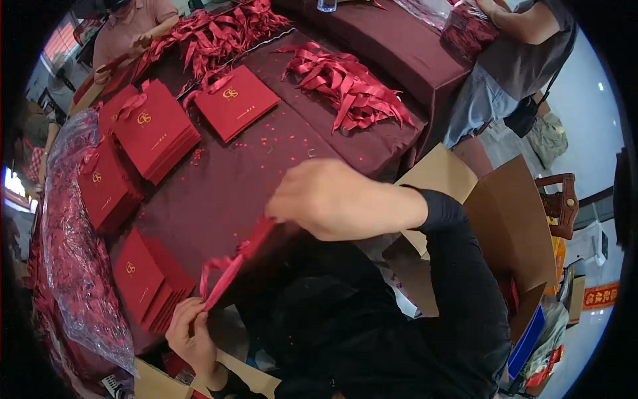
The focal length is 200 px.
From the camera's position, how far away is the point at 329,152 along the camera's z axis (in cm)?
37.7

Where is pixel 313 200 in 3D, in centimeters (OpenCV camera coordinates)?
(-0.4, 0.1, 17.1)

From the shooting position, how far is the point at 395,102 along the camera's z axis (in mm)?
407

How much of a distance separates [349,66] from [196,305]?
20.72 inches

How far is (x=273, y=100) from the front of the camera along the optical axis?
0.38 m

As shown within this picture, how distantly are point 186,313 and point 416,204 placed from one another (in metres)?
0.31

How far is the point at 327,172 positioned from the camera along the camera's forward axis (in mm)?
179

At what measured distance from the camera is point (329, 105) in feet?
1.33

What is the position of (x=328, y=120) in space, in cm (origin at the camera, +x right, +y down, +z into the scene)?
(2.0, -16.3, 39.6)

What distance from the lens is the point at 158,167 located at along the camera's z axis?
0.30 meters

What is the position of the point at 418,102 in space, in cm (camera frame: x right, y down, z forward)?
(26.2, -25.7, 44.5)

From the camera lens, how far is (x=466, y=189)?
49.3 centimetres

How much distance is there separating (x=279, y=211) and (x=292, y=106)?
11.70 inches

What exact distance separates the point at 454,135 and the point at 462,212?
682 mm

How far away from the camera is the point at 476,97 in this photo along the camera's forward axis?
0.51 m

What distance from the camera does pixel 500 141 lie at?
132.3cm
